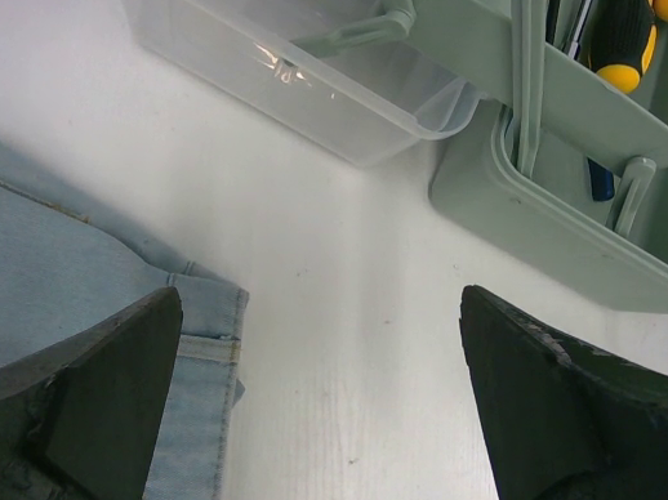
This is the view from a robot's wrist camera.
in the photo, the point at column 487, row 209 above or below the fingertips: Above.
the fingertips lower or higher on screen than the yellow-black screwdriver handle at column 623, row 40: Lower.
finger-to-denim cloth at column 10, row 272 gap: 7.6 inches.
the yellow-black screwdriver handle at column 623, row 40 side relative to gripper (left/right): Right.
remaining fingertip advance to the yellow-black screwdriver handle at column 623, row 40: 5.7 inches.
